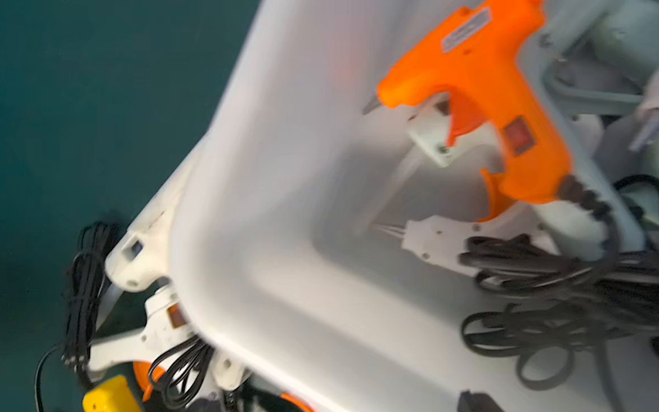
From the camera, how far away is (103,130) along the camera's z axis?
355mm

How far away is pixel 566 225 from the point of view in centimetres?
18.7

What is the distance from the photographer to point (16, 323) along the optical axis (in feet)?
1.183

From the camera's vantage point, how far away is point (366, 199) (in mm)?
273

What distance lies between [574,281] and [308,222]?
159mm

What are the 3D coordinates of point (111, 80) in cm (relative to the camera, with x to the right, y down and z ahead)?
(-20.5, -11.0, 35.8)

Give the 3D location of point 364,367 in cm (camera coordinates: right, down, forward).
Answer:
(1.5, 6.6, 16.5)

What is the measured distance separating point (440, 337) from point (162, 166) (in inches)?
10.27

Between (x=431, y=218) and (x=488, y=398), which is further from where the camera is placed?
(x=431, y=218)

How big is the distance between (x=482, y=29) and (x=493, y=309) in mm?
156

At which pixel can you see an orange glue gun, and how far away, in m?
[481, 81], 0.187 m

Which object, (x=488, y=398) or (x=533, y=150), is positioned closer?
(x=488, y=398)

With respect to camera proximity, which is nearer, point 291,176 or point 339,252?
point 291,176

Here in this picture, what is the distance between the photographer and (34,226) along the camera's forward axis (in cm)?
36.6

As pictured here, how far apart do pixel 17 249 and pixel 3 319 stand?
6.4cm

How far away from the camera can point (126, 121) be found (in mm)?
348

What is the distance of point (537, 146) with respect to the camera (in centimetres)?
16.3

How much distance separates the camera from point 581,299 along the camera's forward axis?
0.180m
